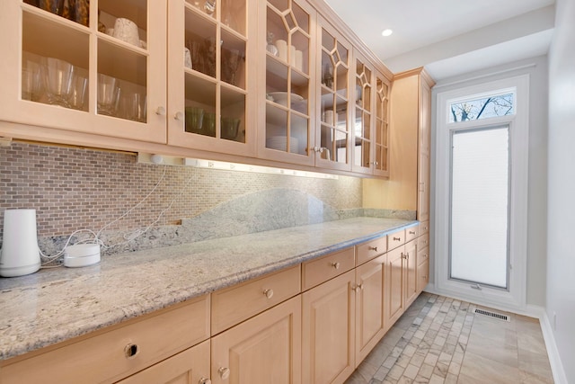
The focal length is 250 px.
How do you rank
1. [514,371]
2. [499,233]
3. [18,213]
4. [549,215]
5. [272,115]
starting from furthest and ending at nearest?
[499,233] → [549,215] → [514,371] → [272,115] → [18,213]

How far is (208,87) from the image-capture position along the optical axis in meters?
1.12

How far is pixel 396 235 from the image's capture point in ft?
6.77

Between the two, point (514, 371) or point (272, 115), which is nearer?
point (272, 115)

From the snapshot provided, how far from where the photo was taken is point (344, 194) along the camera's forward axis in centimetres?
262

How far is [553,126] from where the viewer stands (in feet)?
6.61

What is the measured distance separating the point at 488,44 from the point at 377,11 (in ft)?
3.65

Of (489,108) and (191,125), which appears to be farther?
(489,108)

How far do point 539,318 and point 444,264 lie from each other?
859mm

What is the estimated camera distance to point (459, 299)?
281 cm

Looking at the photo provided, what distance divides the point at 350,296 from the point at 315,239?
40 centimetres

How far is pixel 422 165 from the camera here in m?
2.69

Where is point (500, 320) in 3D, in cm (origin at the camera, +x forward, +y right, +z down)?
(237, 203, 122)

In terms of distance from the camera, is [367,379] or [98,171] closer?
[98,171]

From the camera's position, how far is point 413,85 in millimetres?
2600

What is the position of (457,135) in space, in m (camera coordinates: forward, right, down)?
(2.89, 1.97, -0.66)

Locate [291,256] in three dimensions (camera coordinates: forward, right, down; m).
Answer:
(1.09, 0.02, 0.28)

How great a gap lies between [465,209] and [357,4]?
2.40m

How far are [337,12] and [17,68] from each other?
2239mm

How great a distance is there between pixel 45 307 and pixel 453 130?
3.55 metres

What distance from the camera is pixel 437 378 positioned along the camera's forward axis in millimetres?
1635

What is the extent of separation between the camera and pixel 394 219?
2596 millimetres

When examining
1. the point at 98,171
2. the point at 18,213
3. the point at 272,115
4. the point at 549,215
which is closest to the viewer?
the point at 18,213
